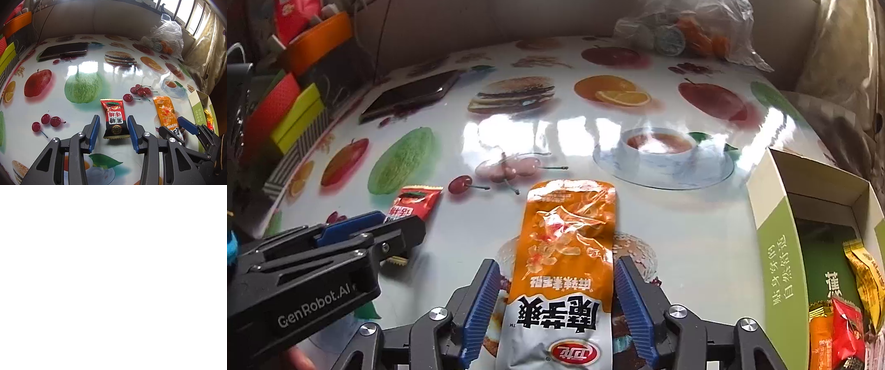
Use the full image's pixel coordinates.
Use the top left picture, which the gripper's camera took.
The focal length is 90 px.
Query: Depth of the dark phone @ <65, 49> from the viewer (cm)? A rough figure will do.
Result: 21 cm, roughly.
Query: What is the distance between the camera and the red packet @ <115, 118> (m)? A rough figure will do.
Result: Close to 0.12 m.
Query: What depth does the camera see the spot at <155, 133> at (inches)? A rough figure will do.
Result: Its depth is about 5 in.
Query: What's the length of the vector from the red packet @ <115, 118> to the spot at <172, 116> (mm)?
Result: Approximately 118 mm.
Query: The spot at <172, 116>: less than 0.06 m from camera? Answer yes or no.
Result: no
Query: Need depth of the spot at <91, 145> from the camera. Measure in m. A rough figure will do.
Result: The depth is 0.07 m.
